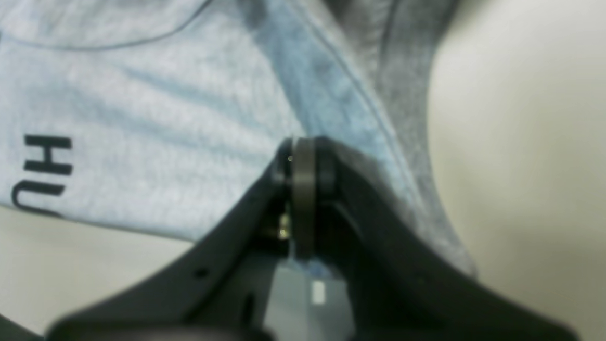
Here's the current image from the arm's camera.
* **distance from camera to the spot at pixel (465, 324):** 4.6 cm.
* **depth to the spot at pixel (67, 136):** 15.7 cm.
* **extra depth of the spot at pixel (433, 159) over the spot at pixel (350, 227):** 3.1 cm.
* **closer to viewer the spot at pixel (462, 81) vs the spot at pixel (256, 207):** The spot at pixel (256, 207).
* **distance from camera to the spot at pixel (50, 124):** 16.0 cm.
